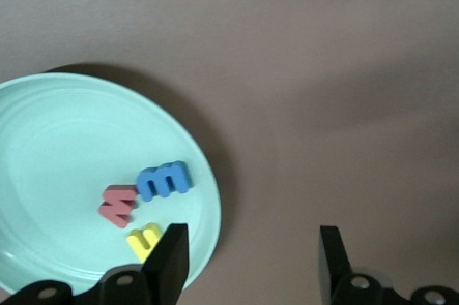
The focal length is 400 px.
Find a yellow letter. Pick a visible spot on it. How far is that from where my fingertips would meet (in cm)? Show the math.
Where the fingertips would meet: at (252, 257), depth ≈ 16.4 cm
Yellow letter: at (145, 241), depth ≈ 31.7 cm
Ahead = object depth - fingertip depth = 31.7 - 16.4 = 15.3 cm
Right of the fingertips ≈ -9.4 cm
Down from the fingertips ≈ 4.6 cm
Distance = √(ahead² + right² + down²) = √(15.3² + (-9.4)² + 4.6²) = 18.5 cm
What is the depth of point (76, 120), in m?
0.29
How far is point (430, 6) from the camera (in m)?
0.27
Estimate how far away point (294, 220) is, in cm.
32.0
